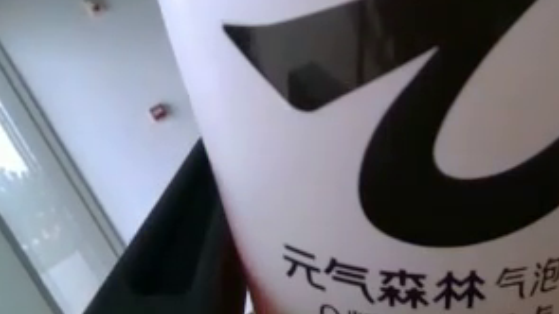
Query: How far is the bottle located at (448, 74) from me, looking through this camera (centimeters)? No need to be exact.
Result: 6 centimeters.
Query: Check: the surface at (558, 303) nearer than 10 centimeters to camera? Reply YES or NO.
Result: YES.
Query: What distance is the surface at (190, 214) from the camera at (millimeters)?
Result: 97 millimeters.
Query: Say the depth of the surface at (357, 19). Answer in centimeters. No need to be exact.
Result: 6 centimeters.
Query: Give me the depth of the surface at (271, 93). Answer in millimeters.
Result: 64 millimeters.
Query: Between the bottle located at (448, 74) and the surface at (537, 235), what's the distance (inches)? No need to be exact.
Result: 1 inch.
